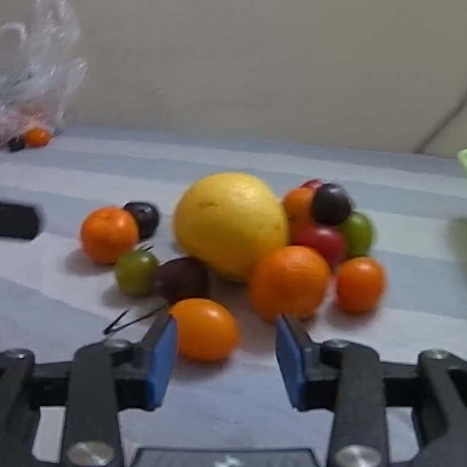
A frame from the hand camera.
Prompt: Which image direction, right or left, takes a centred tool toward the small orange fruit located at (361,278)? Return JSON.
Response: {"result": "right"}

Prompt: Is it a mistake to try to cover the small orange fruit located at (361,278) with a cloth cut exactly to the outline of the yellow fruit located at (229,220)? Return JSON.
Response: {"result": "no"}

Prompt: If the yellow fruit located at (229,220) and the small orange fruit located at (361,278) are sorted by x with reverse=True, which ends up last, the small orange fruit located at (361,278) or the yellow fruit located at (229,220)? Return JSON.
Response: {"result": "the yellow fruit"}

